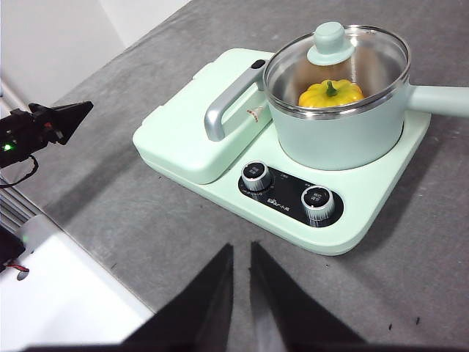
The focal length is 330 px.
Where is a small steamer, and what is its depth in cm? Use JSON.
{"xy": [344, 125], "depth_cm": 33.4}
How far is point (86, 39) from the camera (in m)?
1.424
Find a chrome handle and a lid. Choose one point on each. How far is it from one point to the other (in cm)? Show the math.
Chrome handle: pixel (228, 103), depth ≈ 41.7 cm
Lid: pixel (333, 45), depth ≈ 34.1 cm
Offset in the image plane ≈ 11.9 cm
Depth offset = 41.7 - 34.1 = 7.6 cm
Distance = √(offset in the image plane² + depth offset²) = √(11.9² + 7.6²) = 14.1 cm
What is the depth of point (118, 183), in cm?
56.5
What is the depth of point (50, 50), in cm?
133.8
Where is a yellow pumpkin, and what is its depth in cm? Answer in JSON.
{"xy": [331, 94], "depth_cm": 39.2}
